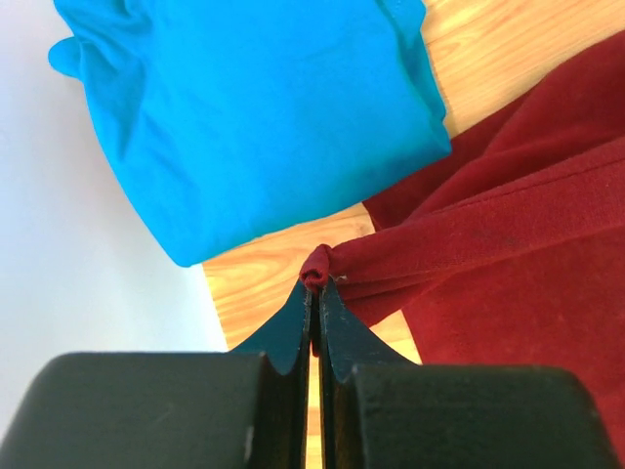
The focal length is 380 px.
Input: Is it the case that point (276,268) lies farther from the camera than point (574,89)? (Y/N)
Output: Y
Input: Can you tell how much farther the camera is from point (337,129) than from point (303,308) in centimetres? Roughly is fine.
Output: 7
Input: Give the 3D distance separating point (276,268) and point (553,23). Report lengths in centimetres. Roughly is fine.
Output: 21
